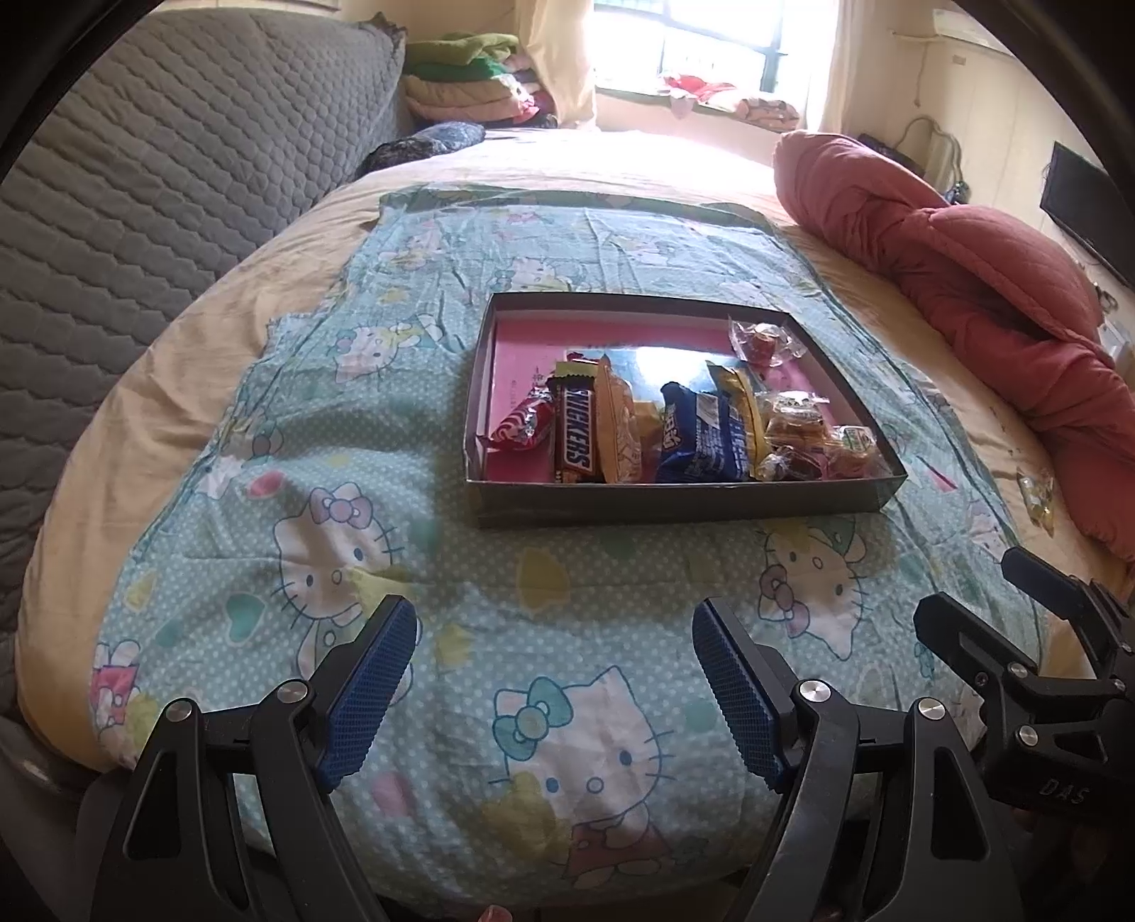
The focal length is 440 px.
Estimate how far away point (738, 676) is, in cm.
8.3
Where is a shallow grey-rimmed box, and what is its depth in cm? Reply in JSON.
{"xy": [498, 503], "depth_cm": 22.9}
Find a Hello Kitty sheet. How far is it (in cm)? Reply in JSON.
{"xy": [553, 754], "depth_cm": 16.2}
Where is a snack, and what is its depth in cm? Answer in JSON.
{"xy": [526, 427], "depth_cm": 25.3}
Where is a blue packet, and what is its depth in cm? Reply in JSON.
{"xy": [703, 430], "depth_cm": 23.8}
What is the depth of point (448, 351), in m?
0.345
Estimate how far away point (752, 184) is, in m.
0.924
